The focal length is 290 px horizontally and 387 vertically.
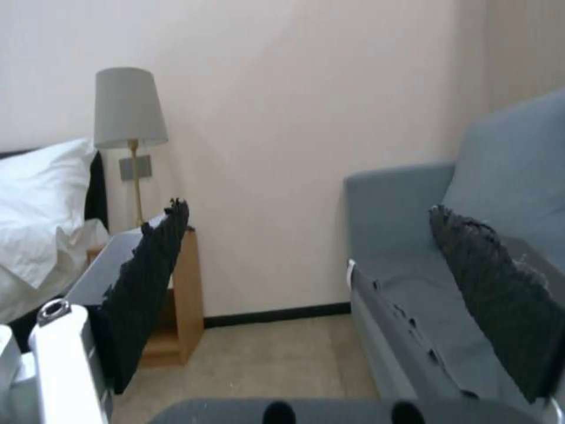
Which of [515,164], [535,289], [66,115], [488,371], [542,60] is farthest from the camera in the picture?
[66,115]

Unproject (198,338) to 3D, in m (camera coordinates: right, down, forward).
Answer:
(-0.441, 0.489, 1.484)

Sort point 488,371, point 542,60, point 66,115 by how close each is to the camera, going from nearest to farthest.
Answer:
point 488,371
point 542,60
point 66,115

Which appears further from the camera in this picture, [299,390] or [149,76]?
[149,76]

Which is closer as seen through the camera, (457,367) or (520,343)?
(520,343)

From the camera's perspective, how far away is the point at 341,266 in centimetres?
157.7

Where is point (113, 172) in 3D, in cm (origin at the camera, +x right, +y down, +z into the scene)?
(-94.9, -16.9, 159.4)

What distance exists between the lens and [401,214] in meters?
1.366

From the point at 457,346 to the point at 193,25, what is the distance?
1570 mm

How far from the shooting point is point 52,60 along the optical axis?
61.26 inches

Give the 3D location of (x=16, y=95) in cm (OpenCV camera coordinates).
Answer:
(-148.3, -49.0, 158.9)

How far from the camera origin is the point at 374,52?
149.2cm

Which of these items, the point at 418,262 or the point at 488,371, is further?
the point at 418,262

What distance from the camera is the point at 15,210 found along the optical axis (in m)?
1.255

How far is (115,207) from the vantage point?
1604 mm

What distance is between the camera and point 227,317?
161.9 centimetres

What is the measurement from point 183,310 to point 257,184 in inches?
24.17

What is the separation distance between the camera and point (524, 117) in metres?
0.952

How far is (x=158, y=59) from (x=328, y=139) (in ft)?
3.195

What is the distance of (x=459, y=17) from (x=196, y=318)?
1.796m

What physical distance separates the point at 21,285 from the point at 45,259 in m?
0.088

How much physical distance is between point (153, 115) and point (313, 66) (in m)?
0.822

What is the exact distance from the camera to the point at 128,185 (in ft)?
5.236
